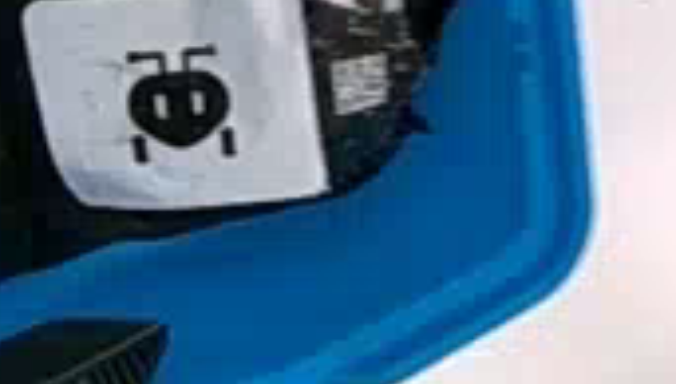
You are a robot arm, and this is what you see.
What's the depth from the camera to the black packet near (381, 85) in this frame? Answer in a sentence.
That's 21.2 cm.
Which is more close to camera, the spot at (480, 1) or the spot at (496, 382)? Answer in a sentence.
It looks like the spot at (480, 1) is nearer.
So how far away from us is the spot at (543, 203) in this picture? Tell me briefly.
23.4 cm from the camera.
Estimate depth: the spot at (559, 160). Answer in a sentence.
It's 22.8 cm away.
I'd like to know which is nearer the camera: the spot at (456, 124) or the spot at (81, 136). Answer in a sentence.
The spot at (81, 136) is the nearer one.
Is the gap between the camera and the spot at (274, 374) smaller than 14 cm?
No.
